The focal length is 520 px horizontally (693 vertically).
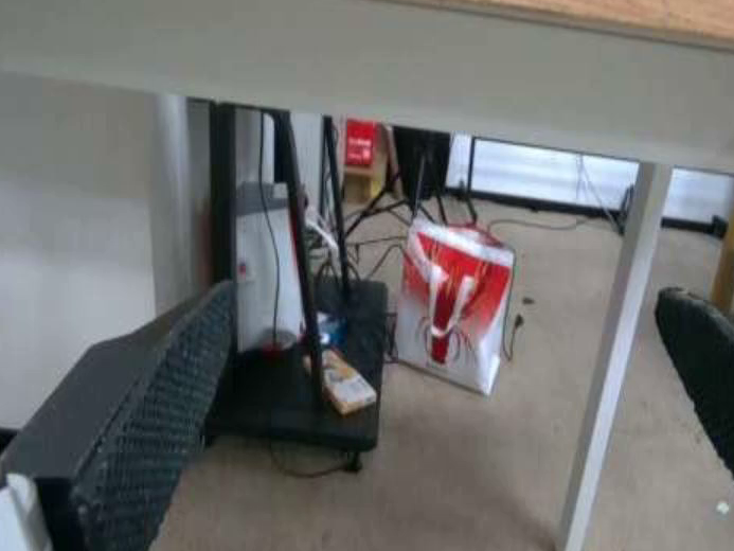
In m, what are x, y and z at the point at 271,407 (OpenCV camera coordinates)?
(-0.205, 0.215, 1.133)

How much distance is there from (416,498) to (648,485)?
54.8cm

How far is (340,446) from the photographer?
1083 millimetres

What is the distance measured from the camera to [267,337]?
122.2 centimetres

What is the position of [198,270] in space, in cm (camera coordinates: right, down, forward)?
(-36.1, -0.7, 113.3)

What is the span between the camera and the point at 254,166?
1.262 m

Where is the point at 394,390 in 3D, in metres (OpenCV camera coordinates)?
(0.075, 0.229, 1.362)

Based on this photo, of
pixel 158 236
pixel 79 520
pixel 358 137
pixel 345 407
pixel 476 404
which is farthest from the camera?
pixel 358 137

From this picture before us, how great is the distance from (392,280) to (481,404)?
24.24 inches

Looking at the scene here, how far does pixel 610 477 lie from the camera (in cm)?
115.3

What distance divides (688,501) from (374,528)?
2.365 ft

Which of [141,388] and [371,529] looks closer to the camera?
[141,388]

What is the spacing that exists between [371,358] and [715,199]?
2.554 m

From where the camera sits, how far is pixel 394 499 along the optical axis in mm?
1055

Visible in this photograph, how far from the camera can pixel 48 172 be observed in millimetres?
902

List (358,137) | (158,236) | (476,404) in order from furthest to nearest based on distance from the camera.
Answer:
(358,137)
(476,404)
(158,236)

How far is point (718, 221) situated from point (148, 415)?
3458 mm

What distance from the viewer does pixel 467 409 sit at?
132.3 cm

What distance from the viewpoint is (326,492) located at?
3.470 feet

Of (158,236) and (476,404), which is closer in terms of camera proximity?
(158,236)

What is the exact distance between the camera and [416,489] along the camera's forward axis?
108.7 cm

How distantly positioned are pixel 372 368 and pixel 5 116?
81.4 cm
